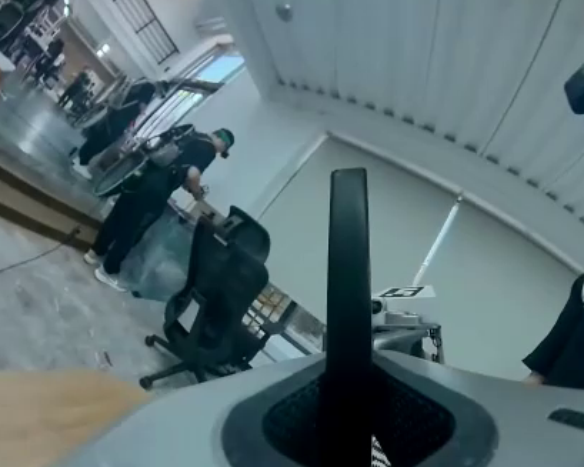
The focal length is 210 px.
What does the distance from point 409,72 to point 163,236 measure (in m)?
2.415

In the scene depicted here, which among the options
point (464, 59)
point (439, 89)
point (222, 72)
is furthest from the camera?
point (222, 72)

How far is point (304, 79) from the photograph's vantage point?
2.378m

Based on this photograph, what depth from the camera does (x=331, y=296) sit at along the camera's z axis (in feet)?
0.294

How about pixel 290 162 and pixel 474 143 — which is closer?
pixel 474 143

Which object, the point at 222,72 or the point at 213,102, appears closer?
the point at 213,102

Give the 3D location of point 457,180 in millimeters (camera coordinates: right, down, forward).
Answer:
(1524, -531, 1622)

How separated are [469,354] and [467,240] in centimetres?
105.3

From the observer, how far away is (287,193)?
2322mm

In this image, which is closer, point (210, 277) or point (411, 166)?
point (210, 277)

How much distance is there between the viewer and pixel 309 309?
6.165ft

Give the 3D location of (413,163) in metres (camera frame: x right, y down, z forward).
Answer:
(1.156, -0.712, 1.844)

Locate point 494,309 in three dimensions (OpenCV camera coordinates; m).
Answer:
(1.744, 0.673, 1.297)

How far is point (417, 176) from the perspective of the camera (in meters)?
1.918

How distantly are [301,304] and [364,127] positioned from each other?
6.359ft

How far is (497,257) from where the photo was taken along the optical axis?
1406mm

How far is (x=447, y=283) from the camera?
59.95 inches

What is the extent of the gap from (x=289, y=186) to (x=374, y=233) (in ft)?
3.445

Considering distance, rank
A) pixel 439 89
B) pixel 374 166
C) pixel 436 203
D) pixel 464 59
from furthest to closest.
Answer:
pixel 374 166, pixel 436 203, pixel 439 89, pixel 464 59

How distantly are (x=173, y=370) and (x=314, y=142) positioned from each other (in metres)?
2.443

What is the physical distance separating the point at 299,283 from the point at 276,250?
0.404 meters

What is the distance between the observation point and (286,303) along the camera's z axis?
197.1 centimetres

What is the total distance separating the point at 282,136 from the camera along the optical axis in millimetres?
2447
